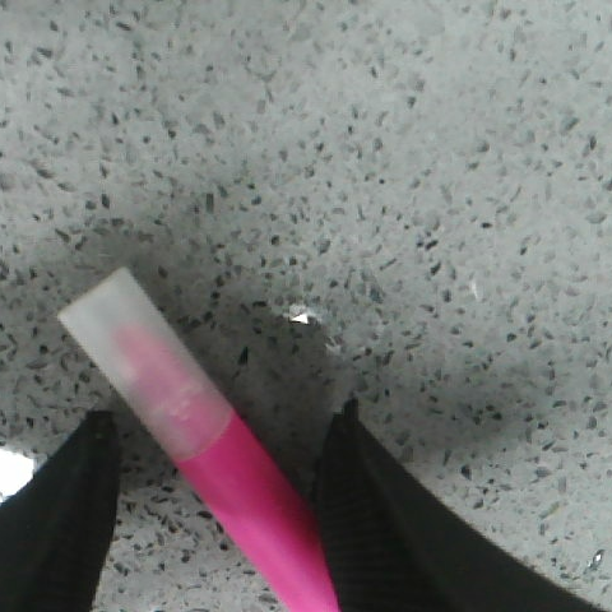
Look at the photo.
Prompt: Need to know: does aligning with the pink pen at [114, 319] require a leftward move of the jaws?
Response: Yes

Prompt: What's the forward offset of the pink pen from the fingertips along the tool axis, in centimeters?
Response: 0.7 cm

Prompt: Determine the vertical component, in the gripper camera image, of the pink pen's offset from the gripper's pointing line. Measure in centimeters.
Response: 2.5 cm up

